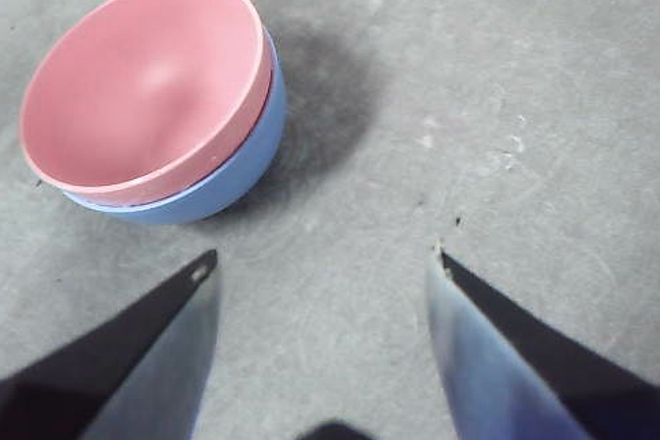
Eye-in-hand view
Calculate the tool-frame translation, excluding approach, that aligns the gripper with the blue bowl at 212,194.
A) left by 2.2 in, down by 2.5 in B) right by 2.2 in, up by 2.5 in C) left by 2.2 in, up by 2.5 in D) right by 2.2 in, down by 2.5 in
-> A
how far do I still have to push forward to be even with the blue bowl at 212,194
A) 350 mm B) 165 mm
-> B
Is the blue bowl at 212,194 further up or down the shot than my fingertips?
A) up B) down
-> A
